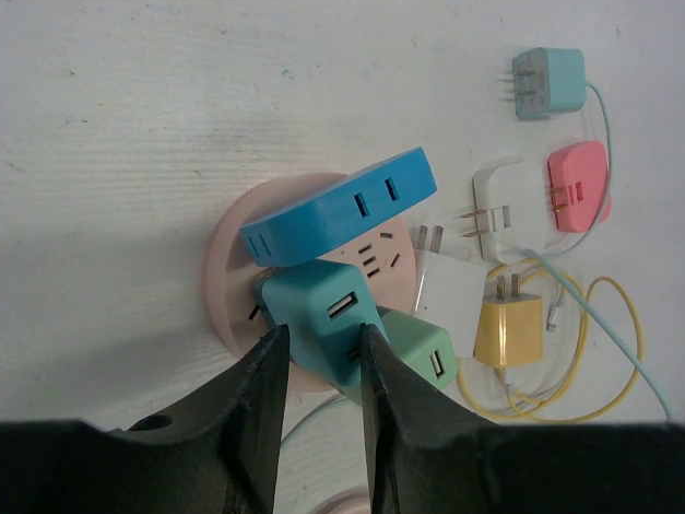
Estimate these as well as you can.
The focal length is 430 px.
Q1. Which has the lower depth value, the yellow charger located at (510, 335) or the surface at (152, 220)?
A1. The surface at (152, 220)

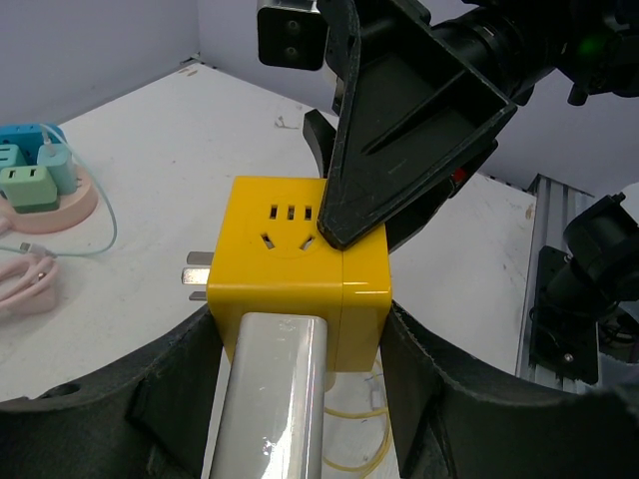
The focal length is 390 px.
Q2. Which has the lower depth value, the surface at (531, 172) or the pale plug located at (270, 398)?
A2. The pale plug located at (270, 398)

